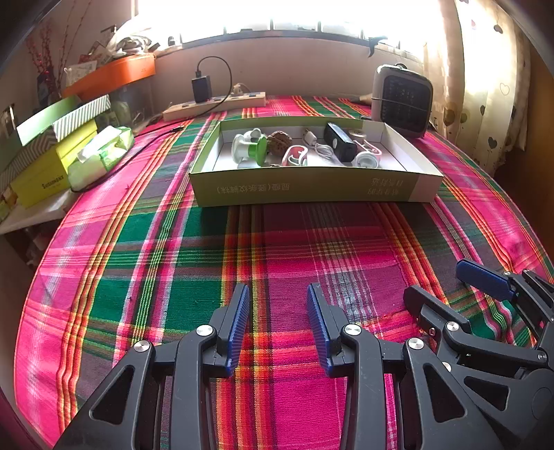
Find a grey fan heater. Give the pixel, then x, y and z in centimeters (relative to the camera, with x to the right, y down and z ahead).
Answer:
(403, 100), at (22.4, -23.2, 26.9)

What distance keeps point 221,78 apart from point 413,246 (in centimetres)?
64.9

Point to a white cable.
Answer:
[320, 147]

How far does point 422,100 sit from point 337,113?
7.45 inches

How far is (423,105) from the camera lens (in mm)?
258

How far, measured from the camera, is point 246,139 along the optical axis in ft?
0.704

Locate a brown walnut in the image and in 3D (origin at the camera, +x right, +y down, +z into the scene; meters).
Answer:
[279, 142], at (0.004, -0.100, 0.220)

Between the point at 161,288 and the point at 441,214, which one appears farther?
the point at 441,214

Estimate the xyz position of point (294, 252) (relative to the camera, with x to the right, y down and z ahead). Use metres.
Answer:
(0.013, 0.013, 0.149)

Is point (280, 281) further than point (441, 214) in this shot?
No

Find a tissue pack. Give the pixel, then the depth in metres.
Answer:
(102, 154), 0.232 metres

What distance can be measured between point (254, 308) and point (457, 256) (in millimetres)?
177

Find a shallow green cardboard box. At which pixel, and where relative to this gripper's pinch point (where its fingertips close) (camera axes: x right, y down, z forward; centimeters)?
(312, 189), offset (3.0, -7.1, 3.9)

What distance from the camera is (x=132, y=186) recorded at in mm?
222

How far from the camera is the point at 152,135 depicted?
13.74 inches

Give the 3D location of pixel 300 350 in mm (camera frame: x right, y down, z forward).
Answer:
(13, 64, 103)

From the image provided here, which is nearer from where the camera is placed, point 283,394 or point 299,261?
point 283,394

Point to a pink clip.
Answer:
(295, 156)

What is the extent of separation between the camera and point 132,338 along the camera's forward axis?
0.103 metres

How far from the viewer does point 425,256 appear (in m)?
0.140

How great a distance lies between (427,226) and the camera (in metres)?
0.162

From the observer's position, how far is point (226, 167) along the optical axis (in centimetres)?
22.5

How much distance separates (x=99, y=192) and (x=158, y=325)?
240 mm
